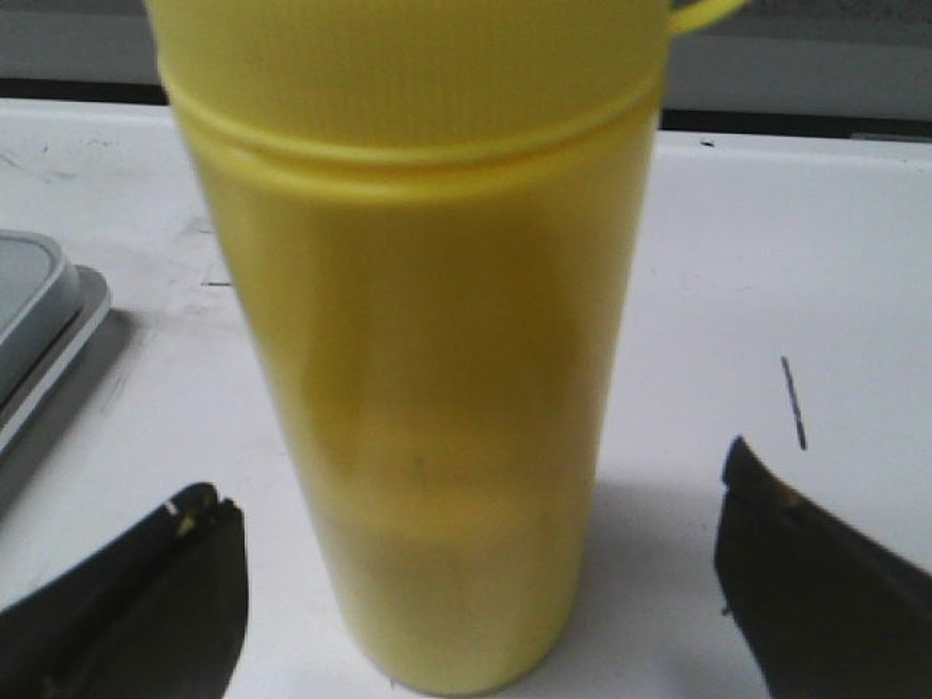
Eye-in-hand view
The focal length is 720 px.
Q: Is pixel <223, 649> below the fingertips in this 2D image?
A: Yes
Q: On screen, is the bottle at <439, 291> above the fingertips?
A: Yes
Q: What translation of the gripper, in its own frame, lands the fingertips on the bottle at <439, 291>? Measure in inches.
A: Left by 0.2 in, up by 1.8 in and back by 0.6 in
